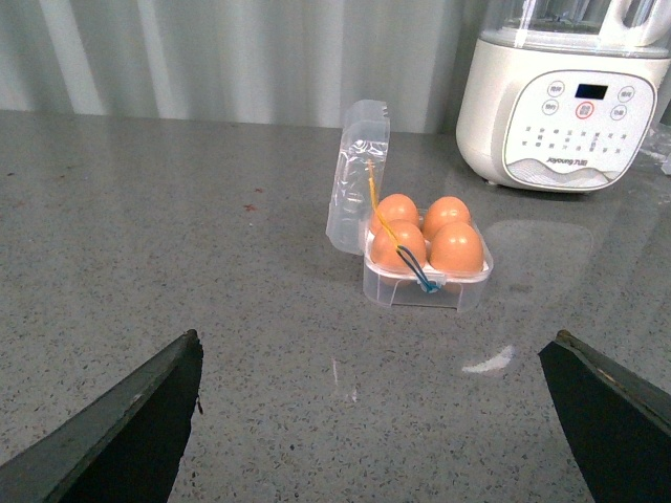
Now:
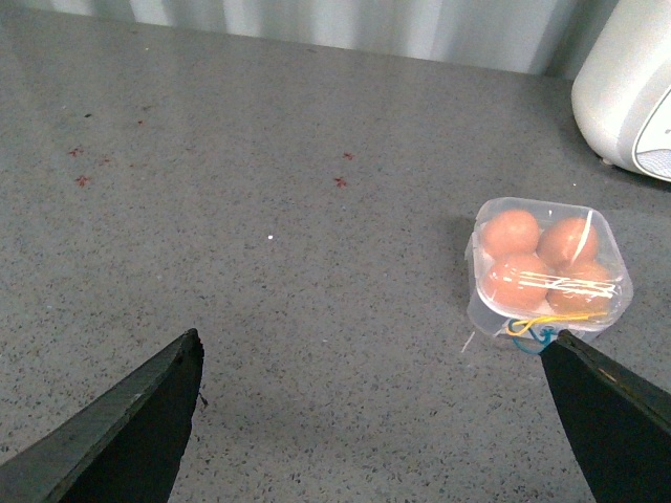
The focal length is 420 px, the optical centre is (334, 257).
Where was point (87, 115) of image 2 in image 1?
[9, 174]
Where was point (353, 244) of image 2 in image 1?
[257, 249]
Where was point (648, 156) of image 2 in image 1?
[517, 167]
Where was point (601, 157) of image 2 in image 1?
[486, 180]
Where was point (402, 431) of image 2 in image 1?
[292, 386]
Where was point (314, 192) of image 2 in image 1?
[223, 216]
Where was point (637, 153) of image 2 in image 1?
[508, 165]
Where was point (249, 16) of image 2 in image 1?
[178, 103]
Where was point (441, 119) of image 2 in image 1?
hidden
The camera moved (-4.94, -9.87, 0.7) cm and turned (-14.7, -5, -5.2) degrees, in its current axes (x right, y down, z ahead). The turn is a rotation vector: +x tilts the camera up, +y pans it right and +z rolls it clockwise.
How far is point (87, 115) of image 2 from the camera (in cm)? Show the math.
Match in image 1: (9, 174)
Lens distortion: small
With the camera's turn undone = (9, 174) rotated by (14.7, 5, 5.2) degrees = (51, 33)
Parallax in y = 33 − 115 = -82 px
Pixels from centre = 33 − 257 = -224 px
Depth = (focal length × move down − pixels from centre × move ahead) / parallax = (420 × (-9.87) − (-224) × 0.7) / (-82) = (-4145.4 − (-156.8)) / (-82) = -3988.6 / (-82) = 48.6 cm
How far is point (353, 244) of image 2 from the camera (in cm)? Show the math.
Match in image 1: (257, 249)
Lens distortion: small
With the camera's turn undone = (257, 249) rotated by (14.7, 5, 5.2) degrees = (298, 133)
Parallax in y = 133 − 244 = -111 px
Pixels from centre = 133 − 257 = -124 px
Depth = (focal length × move down − pixels from centre × move ahead) / parallax = (420 × (-9.87) − (-124) × 0.7) / (-111) = (-4145.4 − (-86.8)) / (-111) = -4058.6 / (-111) = 36.6 cm
